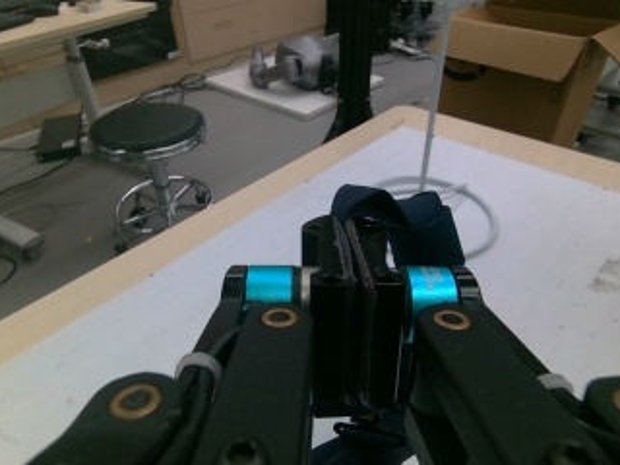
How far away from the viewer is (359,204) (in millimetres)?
123

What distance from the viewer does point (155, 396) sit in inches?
2.23

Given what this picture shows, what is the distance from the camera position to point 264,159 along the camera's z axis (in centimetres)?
186.3

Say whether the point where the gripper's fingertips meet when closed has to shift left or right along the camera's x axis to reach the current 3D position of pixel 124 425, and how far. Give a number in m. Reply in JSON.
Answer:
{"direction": "left", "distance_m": 0.030}

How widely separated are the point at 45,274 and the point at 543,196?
138.6 centimetres

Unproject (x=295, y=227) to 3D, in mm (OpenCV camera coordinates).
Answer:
(-15, -5, 413)

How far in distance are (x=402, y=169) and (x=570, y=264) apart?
20.3 centimetres

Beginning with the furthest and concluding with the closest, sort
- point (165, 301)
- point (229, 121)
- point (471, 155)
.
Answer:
point (229, 121) → point (471, 155) → point (165, 301)

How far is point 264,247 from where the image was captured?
391mm

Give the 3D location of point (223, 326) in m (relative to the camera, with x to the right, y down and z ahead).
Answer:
(-0.016, 0.018, 0.080)

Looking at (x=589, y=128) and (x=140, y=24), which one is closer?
(x=589, y=128)

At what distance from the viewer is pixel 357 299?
0.084 metres

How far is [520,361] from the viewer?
0.201ft

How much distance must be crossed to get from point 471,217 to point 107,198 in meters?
1.548

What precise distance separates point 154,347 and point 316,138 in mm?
1794

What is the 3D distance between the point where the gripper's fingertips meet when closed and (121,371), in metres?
0.240

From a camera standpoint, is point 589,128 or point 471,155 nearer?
point 471,155

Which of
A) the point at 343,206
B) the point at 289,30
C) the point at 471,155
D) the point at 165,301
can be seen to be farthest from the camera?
the point at 289,30

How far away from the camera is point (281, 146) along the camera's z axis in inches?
77.14

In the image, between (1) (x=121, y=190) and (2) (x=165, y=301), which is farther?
(1) (x=121, y=190)

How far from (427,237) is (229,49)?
9.960 ft

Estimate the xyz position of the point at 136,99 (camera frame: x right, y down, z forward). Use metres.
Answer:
(-1.043, -0.797, 2.495)

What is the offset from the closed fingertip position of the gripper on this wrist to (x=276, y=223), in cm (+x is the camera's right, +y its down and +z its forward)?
(-4.1, -1.6, 30.4)

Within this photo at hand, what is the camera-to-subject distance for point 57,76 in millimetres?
1611

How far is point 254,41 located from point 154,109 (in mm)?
2006

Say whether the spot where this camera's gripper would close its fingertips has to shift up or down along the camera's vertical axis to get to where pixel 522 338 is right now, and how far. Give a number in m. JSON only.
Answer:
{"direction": "down", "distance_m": 0.069}

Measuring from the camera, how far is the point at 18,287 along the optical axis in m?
1.256
